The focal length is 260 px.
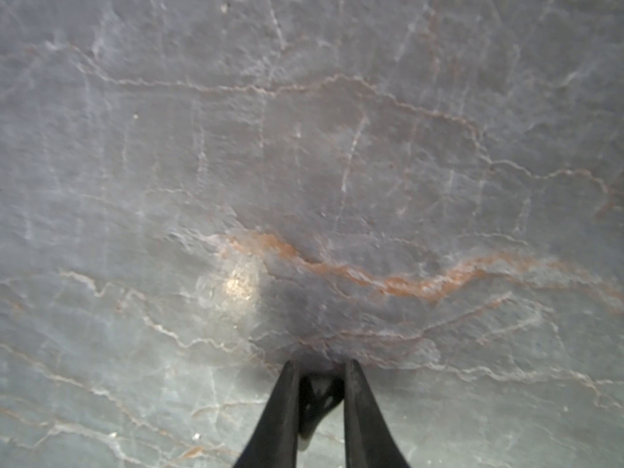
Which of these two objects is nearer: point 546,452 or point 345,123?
point 345,123

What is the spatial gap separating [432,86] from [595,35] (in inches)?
1.77

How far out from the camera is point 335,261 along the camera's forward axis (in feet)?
0.290

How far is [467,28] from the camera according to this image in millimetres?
70

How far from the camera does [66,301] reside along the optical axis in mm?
98

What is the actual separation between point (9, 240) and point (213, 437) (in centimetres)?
9.8

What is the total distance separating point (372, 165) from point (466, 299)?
54mm

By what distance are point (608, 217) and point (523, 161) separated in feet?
0.109

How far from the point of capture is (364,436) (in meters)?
0.063

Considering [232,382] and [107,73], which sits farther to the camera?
[232,382]

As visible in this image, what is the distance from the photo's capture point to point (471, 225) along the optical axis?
0.083 m

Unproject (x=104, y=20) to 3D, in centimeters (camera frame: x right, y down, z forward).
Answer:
(-5.9, -5.7, 7.6)

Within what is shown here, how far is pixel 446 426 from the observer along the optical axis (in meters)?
0.102

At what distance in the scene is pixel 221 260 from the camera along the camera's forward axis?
3.58 inches

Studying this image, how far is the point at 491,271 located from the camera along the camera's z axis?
86mm

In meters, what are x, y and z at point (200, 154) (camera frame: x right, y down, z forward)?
(-0.034, -0.023, 0.083)

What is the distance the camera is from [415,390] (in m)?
0.099

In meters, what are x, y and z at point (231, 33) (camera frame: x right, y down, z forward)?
(-0.023, -0.054, 0.074)

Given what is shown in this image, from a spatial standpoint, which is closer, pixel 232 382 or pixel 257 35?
pixel 257 35

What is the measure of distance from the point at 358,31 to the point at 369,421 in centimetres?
9.7

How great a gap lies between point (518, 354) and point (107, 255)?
0.147m
